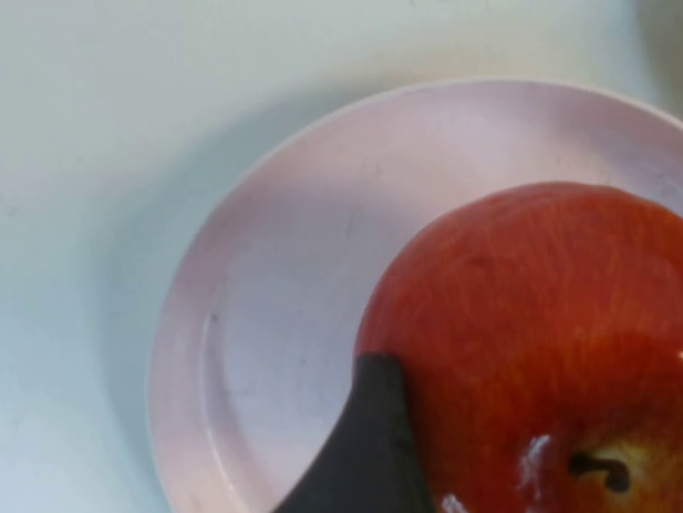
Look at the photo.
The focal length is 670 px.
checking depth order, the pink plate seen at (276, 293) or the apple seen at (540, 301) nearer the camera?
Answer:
The apple.
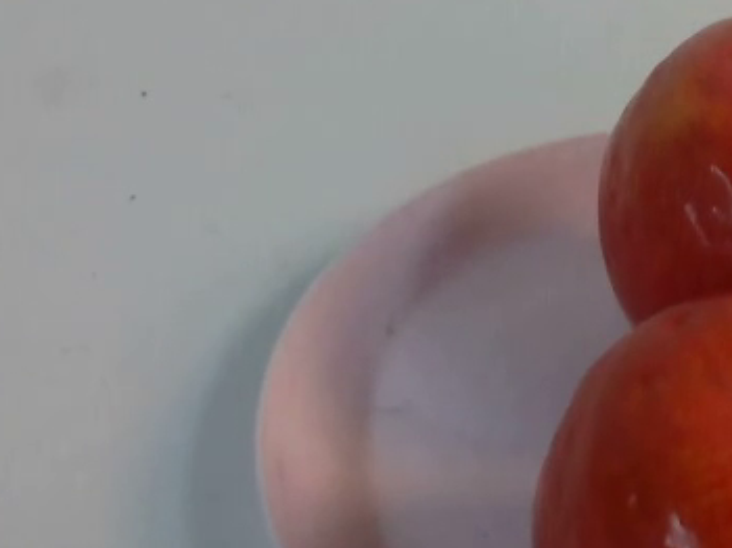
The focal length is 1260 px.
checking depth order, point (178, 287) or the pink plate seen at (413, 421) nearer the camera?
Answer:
The pink plate seen at (413, 421).
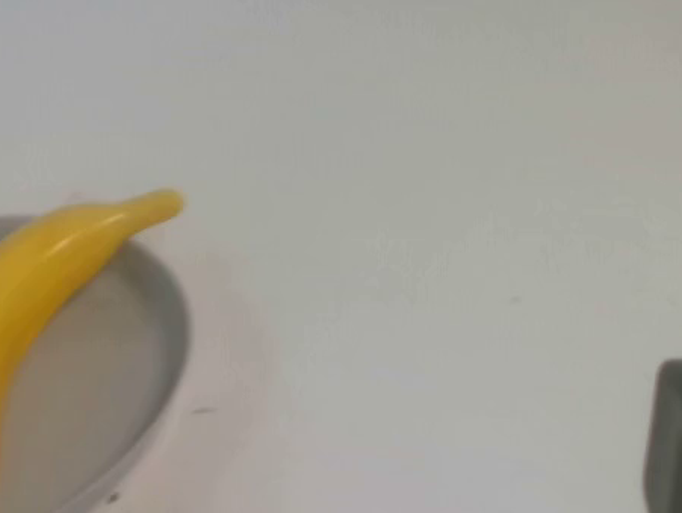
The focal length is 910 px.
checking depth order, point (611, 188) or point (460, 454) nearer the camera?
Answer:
Point (460, 454).
